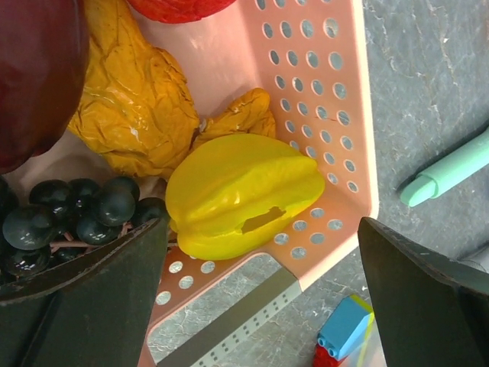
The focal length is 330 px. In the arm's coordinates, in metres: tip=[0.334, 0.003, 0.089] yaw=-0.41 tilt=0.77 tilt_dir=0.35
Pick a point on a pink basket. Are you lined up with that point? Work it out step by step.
Pink basket: at (278, 45)
Spot straight below the gripper: (253, 219)
Gap right in the image: about 0.043 m
Gap up in the image: about 0.077 m
Image right, in the arm's axes = (cos(yaw), sin(yaw)) = (cos(-0.41), sin(-0.41)) = (0.917, -0.399)
Image up, in the arm's axes = (-sin(yaw), cos(yaw)) = (0.399, 0.917)
Move = gap right * image right + gap up * image up = 0.043 * (0.917, -0.399) + 0.077 * (0.399, 0.917) = (0.070, 0.053) m
New position = tip + move = (0.334, 0.003) + (0.070, 0.053) = (0.404, 0.056) m
Distance to move = sqrt(0.070^2 + 0.053^2) = 0.088 m
Lined up (within 0.02 m)? 0.088 >= 0.02, so no
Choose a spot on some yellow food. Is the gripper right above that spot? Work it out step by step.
Yellow food: at (244, 183)
Spot straight below the gripper: (253, 219)
Gap right in the image: about -0.002 m
Gap up in the image: about 0.018 m
Image right, in the arm's axes = (cos(yaw), sin(yaw)) = (cos(-0.41), sin(-0.41)) = (0.917, -0.399)
Image up, in the arm's axes = (-sin(yaw), cos(yaw)) = (0.399, 0.917)
Move = gap right * image right + gap up * image up = -0.002 * (0.917, -0.399) + 0.018 * (0.399, 0.917) = (0.005, 0.017) m
New position = tip + move = (0.334, 0.003) + (0.005, 0.017) = (0.339, 0.020) m
Distance to move = sqrt(0.005^2 + 0.017^2) = 0.018 m
Lined up (within 0.02 m)? 0.018 < 0.02, so yes
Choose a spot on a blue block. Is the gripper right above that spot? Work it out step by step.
Blue block: at (341, 336)
Spot straight below the gripper: (253, 219)
Gap right in the image: about 0.144 m
Gap up in the image: about -0.209 m
Image right, in the arm's axes = (cos(yaw), sin(yaw)) = (cos(-0.41), sin(-0.41)) = (0.917, -0.399)
Image up, in the arm's axes = (-sin(yaw), cos(yaw)) = (0.399, 0.917)
Move = gap right * image right + gap up * image up = 0.144 * (0.917, -0.399) + (-0.209) * (0.399, 0.917) = (0.049, -0.249) m
New position = tip + move = (0.334, 0.003) + (0.049, -0.249) = (0.383, -0.246) m
Distance to move = sqrt(0.049^2 + (-0.249)^2) = 0.254 m
Lined up (within 0.02 m)? 0.254 >= 0.02, so no
